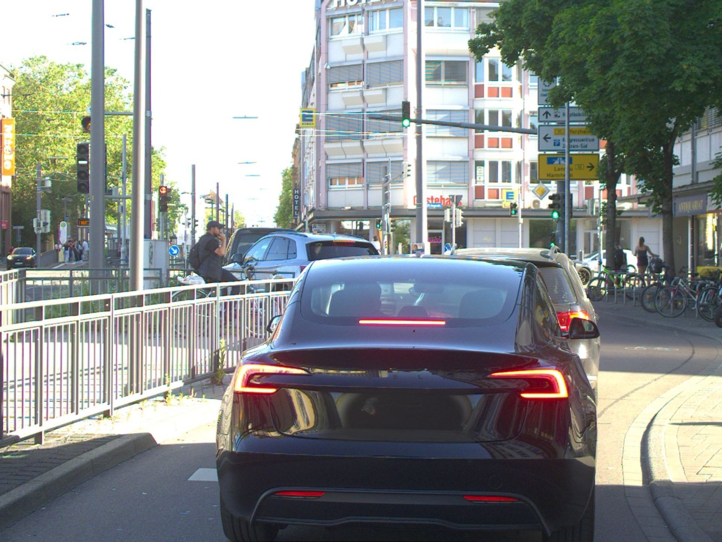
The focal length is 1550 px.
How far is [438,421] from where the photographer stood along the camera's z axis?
6829 mm

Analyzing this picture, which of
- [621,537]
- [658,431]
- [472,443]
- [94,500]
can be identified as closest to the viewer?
[472,443]

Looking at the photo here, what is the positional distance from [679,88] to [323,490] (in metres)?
26.3

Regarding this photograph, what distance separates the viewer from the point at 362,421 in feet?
22.6

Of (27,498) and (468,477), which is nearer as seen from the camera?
(468,477)

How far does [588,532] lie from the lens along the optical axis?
7.24 m

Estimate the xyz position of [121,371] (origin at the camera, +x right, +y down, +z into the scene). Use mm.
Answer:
(-1816, 757, 11705)

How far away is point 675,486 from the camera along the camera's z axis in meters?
9.68

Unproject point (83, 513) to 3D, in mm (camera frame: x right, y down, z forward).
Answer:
(-1557, 1350, 8663)

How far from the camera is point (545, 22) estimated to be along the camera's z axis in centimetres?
3681

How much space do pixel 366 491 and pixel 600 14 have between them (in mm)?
24500

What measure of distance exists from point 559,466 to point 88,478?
3597mm

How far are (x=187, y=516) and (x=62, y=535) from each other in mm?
806

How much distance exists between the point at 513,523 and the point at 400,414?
68 centimetres

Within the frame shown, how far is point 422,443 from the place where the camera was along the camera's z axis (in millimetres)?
6834

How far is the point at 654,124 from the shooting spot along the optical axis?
108 ft

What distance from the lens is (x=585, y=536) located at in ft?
24.1

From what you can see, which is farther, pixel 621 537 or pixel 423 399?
pixel 621 537

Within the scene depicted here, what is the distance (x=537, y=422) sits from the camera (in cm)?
691

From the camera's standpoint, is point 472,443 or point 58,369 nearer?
point 472,443

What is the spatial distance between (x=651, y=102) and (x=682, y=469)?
1908 centimetres

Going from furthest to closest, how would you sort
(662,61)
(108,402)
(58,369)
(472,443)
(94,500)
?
(662,61)
(108,402)
(58,369)
(94,500)
(472,443)

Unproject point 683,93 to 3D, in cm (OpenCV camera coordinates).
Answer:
(662, -362, 3181)
